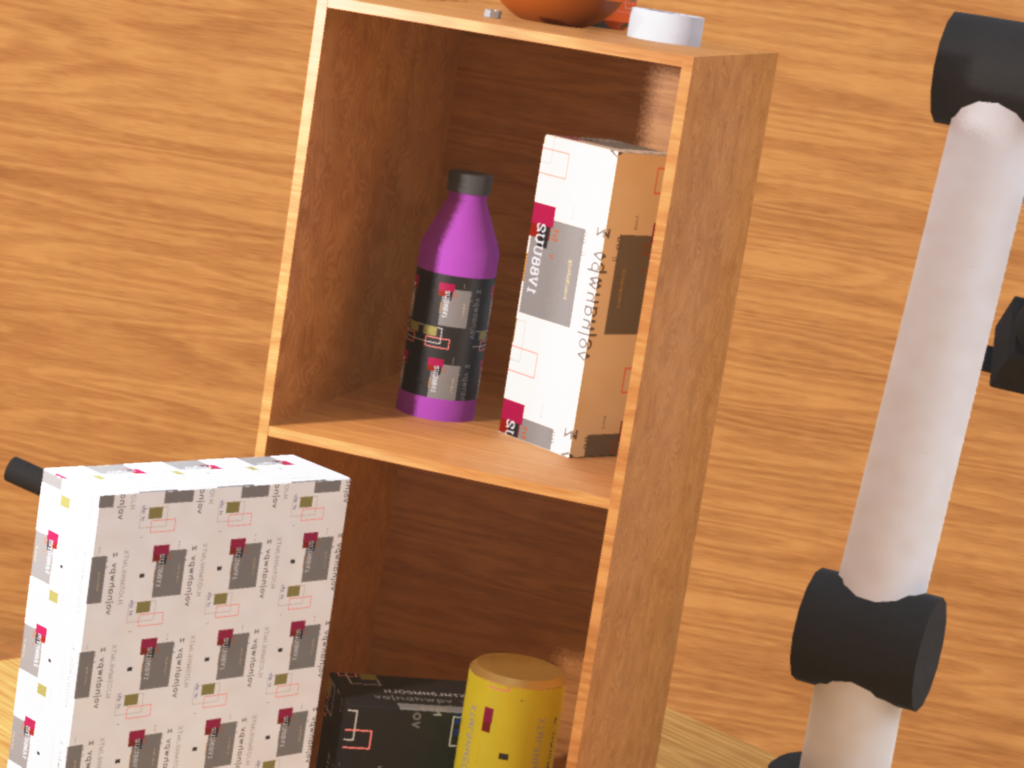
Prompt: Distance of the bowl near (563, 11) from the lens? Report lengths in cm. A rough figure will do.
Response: Roughly 162 cm.

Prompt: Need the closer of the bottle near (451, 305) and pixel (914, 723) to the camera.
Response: The bottle near (451, 305).

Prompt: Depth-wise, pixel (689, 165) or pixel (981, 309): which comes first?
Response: Pixel (689, 165).

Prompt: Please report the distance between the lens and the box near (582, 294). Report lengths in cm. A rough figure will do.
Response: Roughly 161 cm.

